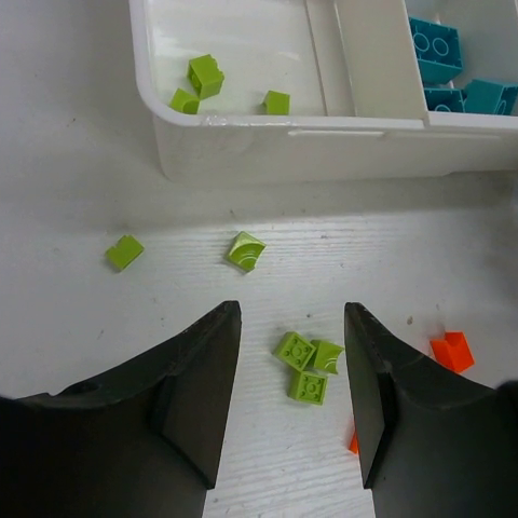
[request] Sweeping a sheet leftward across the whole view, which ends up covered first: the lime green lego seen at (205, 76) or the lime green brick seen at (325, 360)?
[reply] The lime green brick.
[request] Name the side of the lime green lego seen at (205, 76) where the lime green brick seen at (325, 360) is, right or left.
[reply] Right.
